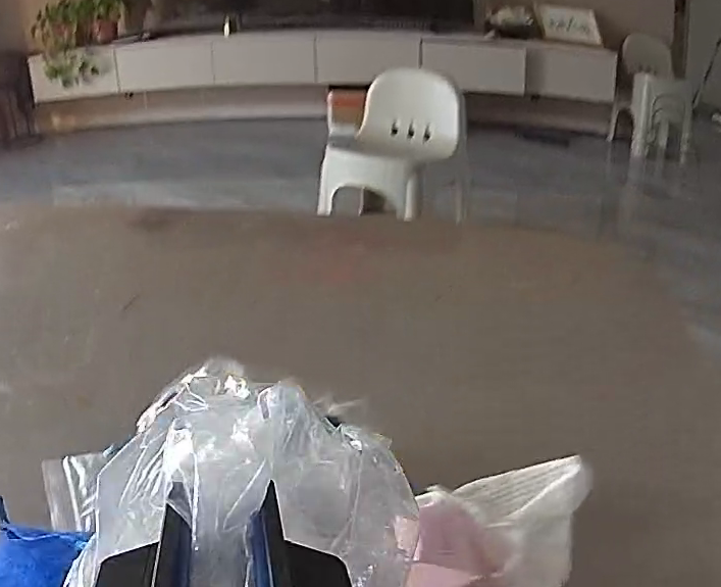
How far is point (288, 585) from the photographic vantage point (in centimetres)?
8.0

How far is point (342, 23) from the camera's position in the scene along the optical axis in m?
2.491

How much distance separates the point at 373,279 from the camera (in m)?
0.540

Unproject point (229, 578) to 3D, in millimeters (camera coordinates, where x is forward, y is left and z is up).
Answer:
(94, 20, -47)

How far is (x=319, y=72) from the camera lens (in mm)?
2503

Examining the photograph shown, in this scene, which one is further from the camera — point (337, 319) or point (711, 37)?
point (711, 37)

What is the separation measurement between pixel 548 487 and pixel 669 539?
88 millimetres

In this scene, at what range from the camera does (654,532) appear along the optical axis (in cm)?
29.8

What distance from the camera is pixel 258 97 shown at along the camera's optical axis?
8.628ft

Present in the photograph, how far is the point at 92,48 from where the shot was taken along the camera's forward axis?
2437 millimetres

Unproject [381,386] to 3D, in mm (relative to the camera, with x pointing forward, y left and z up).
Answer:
(405, -14, -60)

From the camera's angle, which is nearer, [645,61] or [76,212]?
[76,212]

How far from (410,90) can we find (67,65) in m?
1.794

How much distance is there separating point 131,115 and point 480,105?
1568 mm

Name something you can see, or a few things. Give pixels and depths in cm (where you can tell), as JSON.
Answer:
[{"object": "pink pack", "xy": [459, 581]}, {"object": "clear plastic bag", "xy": [255, 448]}, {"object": "blue scrap", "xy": [20, 581], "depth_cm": 19.8}]

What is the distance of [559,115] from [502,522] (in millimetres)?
2688

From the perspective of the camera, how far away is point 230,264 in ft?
1.831

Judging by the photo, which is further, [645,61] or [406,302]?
[645,61]
